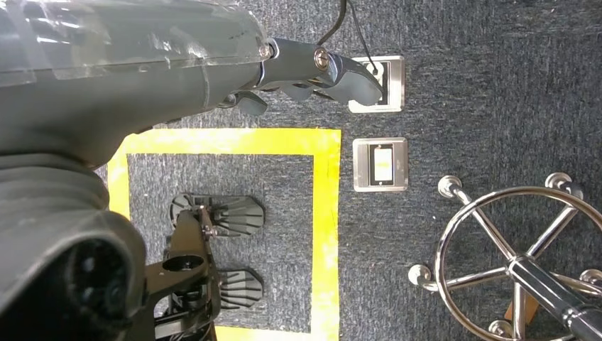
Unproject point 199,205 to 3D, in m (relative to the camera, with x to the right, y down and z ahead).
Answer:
(-0.250, 0.081, 0.744)

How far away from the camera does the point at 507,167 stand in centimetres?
68.1

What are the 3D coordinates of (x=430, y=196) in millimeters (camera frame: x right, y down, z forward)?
(299, 56, 711)

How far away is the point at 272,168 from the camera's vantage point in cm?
73.3

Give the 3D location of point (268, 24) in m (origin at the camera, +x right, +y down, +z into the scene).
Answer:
(-0.075, -0.332, 0.684)

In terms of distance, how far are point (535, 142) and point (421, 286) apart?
41.0 cm

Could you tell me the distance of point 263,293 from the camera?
0.773 m

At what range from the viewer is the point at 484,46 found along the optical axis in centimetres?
66.2

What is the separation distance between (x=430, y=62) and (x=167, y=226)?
0.739 meters

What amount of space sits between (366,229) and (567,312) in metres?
0.387

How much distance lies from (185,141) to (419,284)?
2.120 ft

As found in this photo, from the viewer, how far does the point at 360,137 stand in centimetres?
70.8

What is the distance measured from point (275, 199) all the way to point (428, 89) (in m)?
0.432

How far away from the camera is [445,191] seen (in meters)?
0.692

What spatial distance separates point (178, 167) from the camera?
747 millimetres

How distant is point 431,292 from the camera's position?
2.406ft

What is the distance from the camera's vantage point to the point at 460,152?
0.691 metres

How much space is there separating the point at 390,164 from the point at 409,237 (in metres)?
0.181
